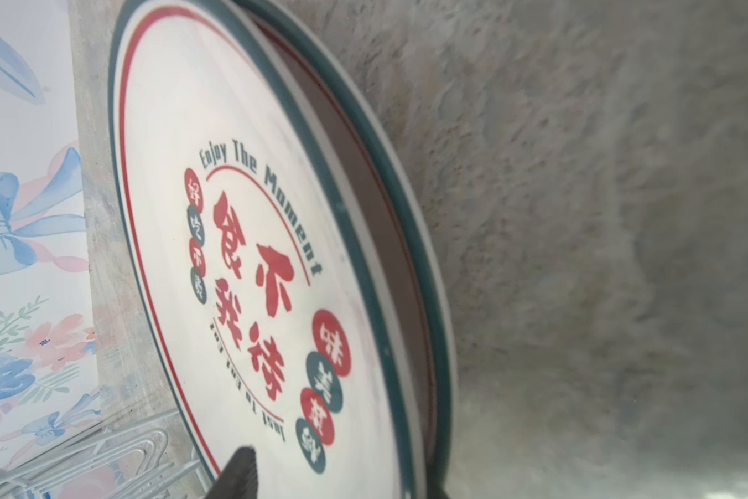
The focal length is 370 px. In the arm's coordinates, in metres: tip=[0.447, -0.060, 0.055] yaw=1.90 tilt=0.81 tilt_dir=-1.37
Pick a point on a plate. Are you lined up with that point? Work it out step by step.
Plate: pixel (256, 262)
Spot straight below the gripper: (358, 437)
Gap right in the picture ≈ -0.055 m
Gap up in the picture ≈ 0.031 m
Picture right, in the arm's axes = (cos(yaw), sin(yaw)) = (cos(1.90), sin(1.90)) = (-0.323, 0.946)
Picture up, in the arm's axes = (-sin(yaw), cos(yaw)) = (-0.946, -0.323)
Move = gap right · picture right + gap up · picture up = -0.055 · (-0.323, 0.946) + 0.031 · (-0.946, -0.323) = (-0.012, -0.062) m
Target = tip + move = (0.447, -0.060) + (-0.012, -0.062) = (0.435, -0.122) m
Distance to move = √((-0.012)² + (-0.062)²) = 0.063 m
Lined up (within 0.02 m)? 0.063 ≥ 0.02, so no
